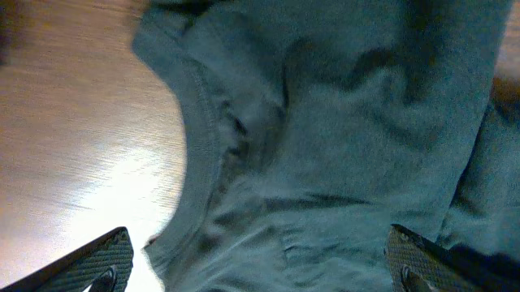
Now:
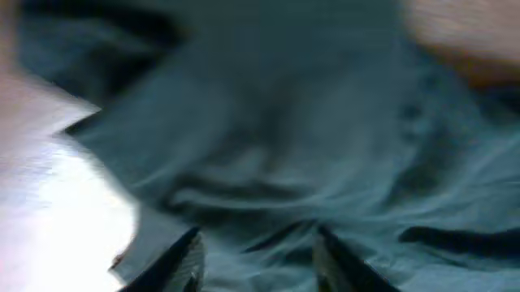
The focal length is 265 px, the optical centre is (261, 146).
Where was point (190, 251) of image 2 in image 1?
on the gripper
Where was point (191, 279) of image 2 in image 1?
on the gripper
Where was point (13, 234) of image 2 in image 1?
[34, 239]
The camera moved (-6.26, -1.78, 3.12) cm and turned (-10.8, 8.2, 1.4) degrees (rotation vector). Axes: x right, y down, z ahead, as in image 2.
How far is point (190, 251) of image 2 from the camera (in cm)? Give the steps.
Same point in image 1: it moves with the camera, so can't triangulate
Depth by eye ≈ 7.7 cm
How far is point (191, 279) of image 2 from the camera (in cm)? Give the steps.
Same point in image 1: it moves with the camera, so can't triangulate
Depth by eye ≈ 7.9 cm
